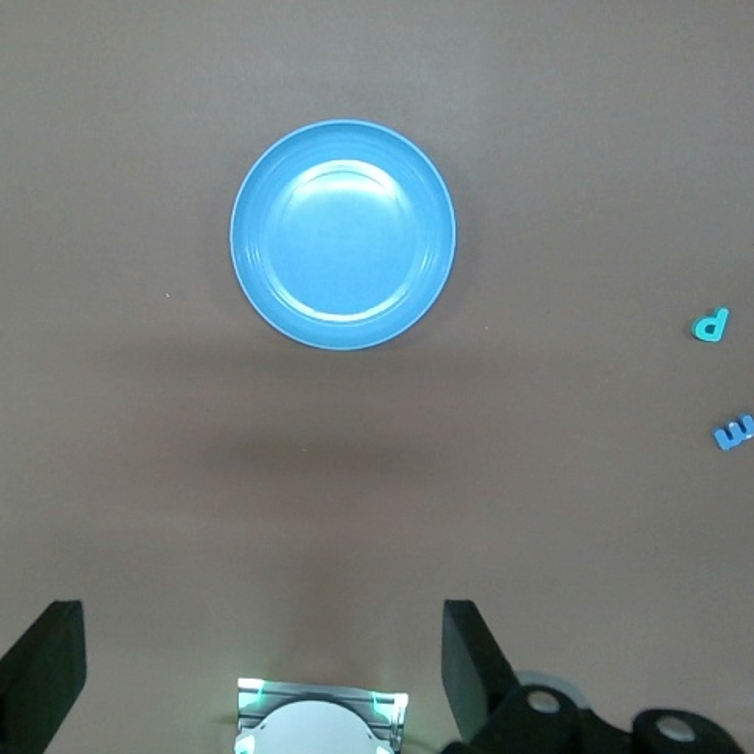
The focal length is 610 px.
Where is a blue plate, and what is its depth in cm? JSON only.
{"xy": [341, 236], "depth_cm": 55.1}
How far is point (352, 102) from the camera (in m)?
0.523
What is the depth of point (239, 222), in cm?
53.7
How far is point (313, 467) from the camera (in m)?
0.616
